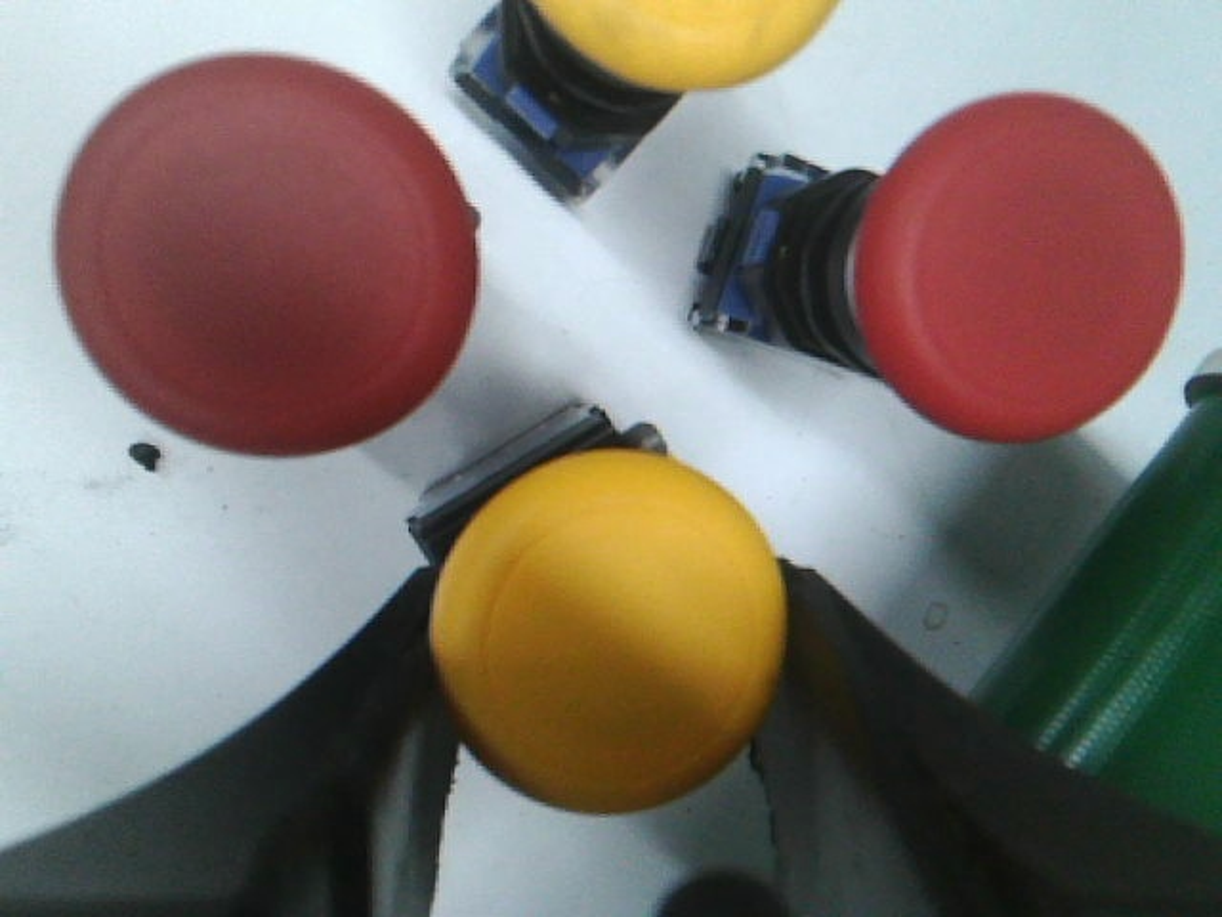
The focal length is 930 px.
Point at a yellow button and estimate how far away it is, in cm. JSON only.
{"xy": [606, 627], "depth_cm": 9.8}
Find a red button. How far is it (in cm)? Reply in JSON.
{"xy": [264, 253], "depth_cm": 8.9}
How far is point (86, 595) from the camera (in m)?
0.159
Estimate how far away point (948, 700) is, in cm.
8.9
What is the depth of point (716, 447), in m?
0.179
